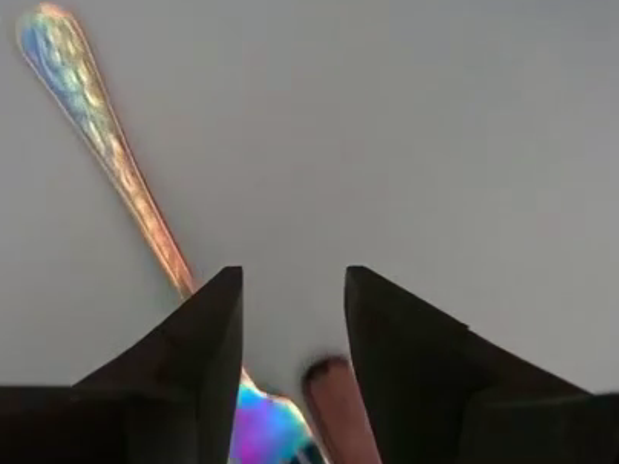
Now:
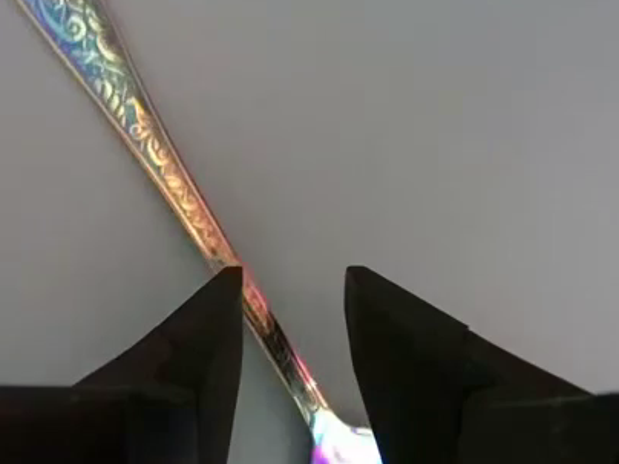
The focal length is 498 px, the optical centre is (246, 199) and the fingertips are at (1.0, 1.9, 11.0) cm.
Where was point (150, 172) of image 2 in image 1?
[122, 197]
